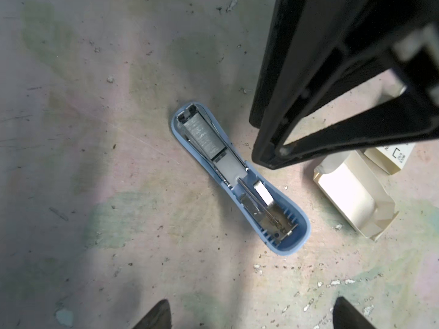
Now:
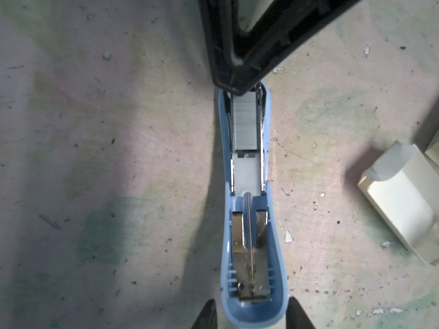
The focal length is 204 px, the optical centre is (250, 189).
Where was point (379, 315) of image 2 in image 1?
[336, 286]
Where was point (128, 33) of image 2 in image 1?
[128, 62]
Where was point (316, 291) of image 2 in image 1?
[284, 267]
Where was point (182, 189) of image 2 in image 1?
[172, 185]
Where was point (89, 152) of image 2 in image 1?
[94, 155]
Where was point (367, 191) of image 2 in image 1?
[318, 183]
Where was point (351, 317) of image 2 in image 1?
[313, 288]
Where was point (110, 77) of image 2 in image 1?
[113, 96]
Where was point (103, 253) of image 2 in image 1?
[104, 239]
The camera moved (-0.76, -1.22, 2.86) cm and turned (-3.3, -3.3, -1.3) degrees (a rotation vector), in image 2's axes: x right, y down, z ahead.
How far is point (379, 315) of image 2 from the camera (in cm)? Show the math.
Match in image 1: (336, 286)
Lens distortion: small, but non-square pixels can throw off triangulation
Depth by eye ≈ 13.0 cm
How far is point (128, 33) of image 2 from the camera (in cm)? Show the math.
Match in image 1: (128, 62)
Lens distortion: small, but non-square pixels can throw off triangulation
Depth by eye ≈ 10.8 cm
